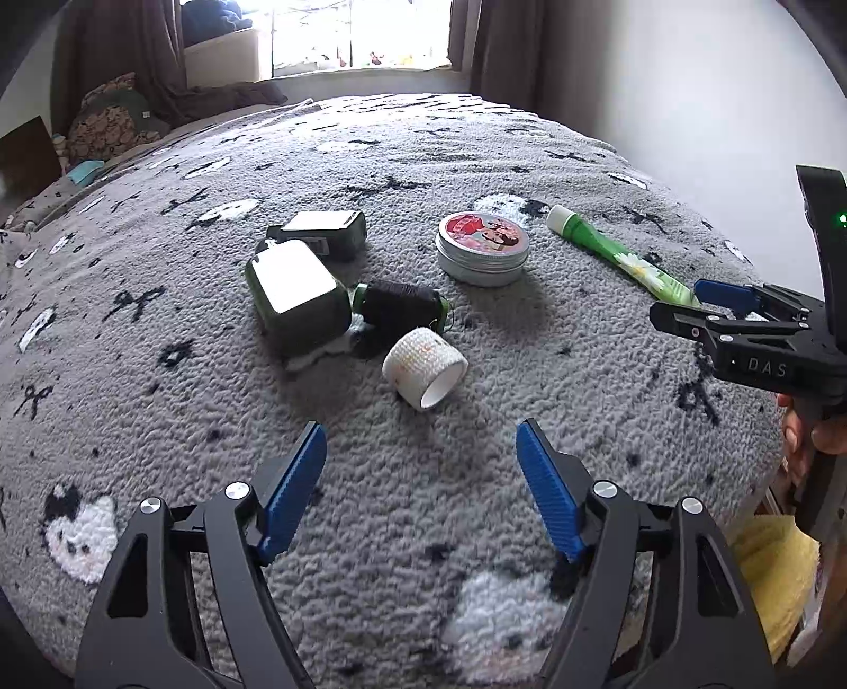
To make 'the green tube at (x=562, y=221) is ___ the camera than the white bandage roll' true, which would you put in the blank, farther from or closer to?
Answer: farther from
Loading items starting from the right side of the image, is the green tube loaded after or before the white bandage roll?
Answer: before
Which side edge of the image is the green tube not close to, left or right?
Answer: left
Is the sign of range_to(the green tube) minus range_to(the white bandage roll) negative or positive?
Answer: positive
